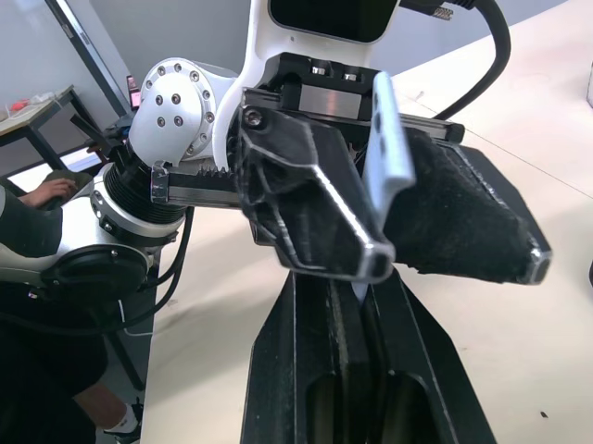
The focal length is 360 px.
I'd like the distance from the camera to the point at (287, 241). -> 6.5 cm
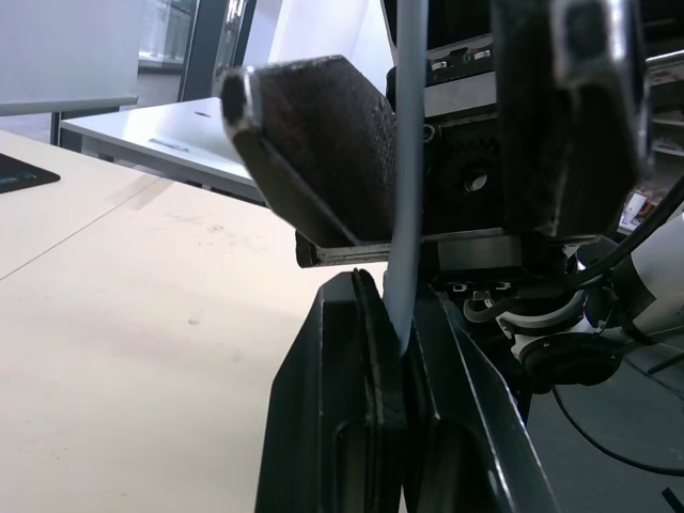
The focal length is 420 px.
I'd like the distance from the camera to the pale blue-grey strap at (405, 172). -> 6.4 cm
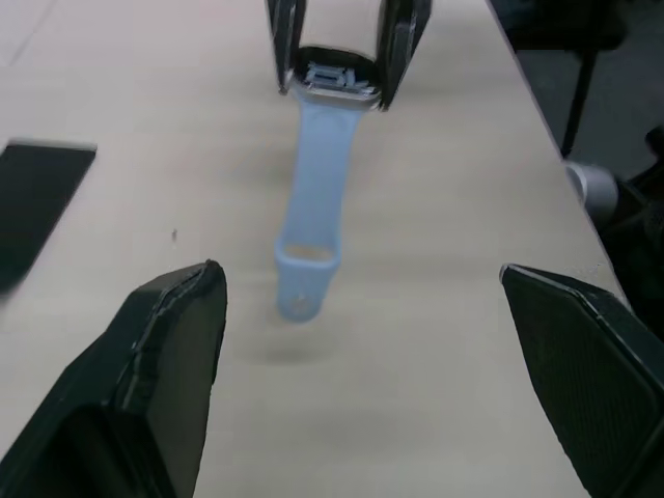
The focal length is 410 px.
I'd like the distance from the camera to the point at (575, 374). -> 7.2 cm
